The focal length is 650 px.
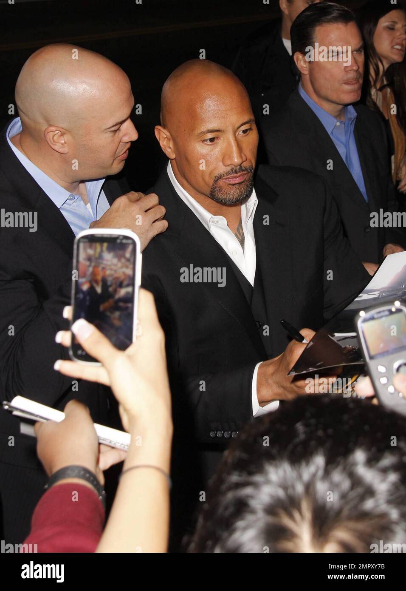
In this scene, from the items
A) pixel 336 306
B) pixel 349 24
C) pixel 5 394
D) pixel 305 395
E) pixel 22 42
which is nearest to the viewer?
pixel 305 395

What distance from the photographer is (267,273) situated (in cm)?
245

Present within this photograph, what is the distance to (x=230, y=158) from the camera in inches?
91.0

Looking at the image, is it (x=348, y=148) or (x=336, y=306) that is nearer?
(x=336, y=306)

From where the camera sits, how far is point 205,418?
2.27m

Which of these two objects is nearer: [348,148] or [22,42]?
[348,148]

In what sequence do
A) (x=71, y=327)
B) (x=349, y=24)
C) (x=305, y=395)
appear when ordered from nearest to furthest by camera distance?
(x=305, y=395), (x=71, y=327), (x=349, y=24)

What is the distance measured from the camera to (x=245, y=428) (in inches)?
40.6

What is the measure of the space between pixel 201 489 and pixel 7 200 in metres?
1.29

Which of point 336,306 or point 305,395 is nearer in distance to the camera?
point 305,395

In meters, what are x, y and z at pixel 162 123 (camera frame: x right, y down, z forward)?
(-0.16, -0.67, 2.51)

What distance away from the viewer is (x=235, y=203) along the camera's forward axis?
93.0 inches

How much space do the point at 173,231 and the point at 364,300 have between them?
0.75 m

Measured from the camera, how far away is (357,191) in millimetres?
3379

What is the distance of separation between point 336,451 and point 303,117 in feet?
9.39

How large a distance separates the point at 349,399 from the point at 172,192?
1573 mm

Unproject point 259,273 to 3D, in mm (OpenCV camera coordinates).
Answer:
(216, -83, 2467)

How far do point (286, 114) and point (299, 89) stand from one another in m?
0.22

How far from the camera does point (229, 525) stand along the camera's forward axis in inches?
34.9

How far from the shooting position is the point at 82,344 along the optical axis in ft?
3.71

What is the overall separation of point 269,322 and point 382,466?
1572mm

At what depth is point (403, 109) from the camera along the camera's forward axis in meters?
3.95

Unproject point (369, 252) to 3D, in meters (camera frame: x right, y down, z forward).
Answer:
(0.87, -0.22, 3.39)
